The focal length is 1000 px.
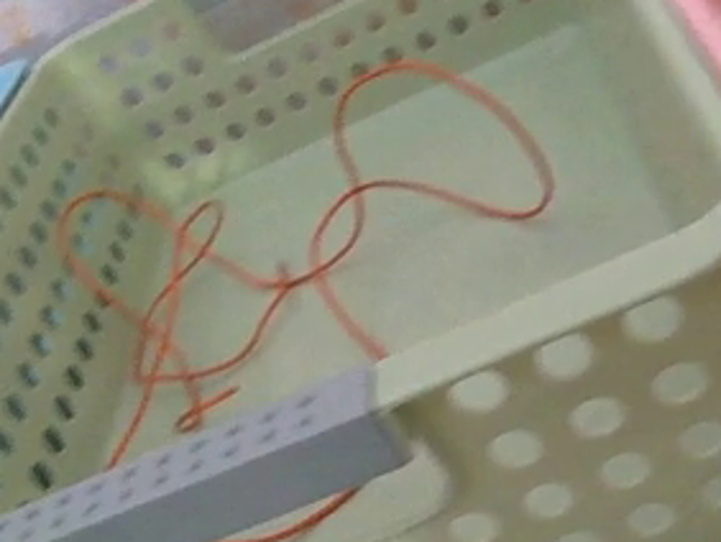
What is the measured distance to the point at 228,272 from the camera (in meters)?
0.373

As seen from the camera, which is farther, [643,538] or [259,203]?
[259,203]

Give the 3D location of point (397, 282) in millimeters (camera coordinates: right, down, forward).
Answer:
(12, 4, 316)

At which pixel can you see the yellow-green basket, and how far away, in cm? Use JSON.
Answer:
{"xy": [717, 157], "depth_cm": 15.4}

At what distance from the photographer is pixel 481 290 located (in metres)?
0.291

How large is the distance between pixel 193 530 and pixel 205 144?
0.964ft

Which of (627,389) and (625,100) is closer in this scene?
(627,389)

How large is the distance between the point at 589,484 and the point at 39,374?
0.664 feet

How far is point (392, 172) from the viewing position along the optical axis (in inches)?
14.75

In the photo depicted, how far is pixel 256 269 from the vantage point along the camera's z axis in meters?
0.366

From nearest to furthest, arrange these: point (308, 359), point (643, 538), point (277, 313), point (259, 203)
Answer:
point (643, 538) < point (308, 359) < point (277, 313) < point (259, 203)

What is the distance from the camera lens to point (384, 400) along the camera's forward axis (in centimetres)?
14.3

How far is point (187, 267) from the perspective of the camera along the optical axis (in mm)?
385

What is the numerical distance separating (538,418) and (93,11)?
0.363m

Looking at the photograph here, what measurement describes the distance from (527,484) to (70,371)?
20.6 centimetres

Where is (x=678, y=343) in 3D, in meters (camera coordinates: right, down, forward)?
(0.048, 0.011, 0.146)

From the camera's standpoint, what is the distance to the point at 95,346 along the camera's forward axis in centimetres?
34.9

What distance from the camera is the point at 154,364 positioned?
1.139 feet
